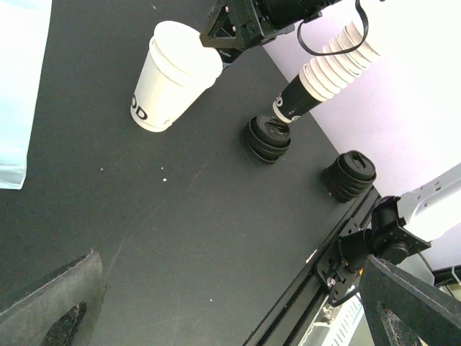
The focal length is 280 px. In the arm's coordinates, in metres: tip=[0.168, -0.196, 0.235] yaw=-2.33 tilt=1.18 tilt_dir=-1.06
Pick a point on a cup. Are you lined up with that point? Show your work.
Cup: at (181, 68)
Spot straight below the gripper: (82, 337)
Offset right in the picture ≈ 0.003 m
Offset up in the picture ≈ 0.258 m
Picture right, in the arm's axes = (cos(yaw), sin(yaw)) = (cos(-2.33), sin(-2.33)) = (-0.688, -0.725)
Picture up, in the arm's axes = (-sin(yaw), cos(yaw)) = (0.725, -0.688)
Move = offset right × picture right + offset up × picture up = 0.003 × (-0.688, -0.725) + 0.258 × (0.725, -0.688) = (0.185, -0.180) m
Target = tip + move = (0.168, -0.196) + (0.185, -0.180) = (0.353, -0.376) m
Distance to move = √(0.185² + (-0.180)²) = 0.258 m
Lined up (within 0.02 m)? 0.258 ≥ 0.02, so no
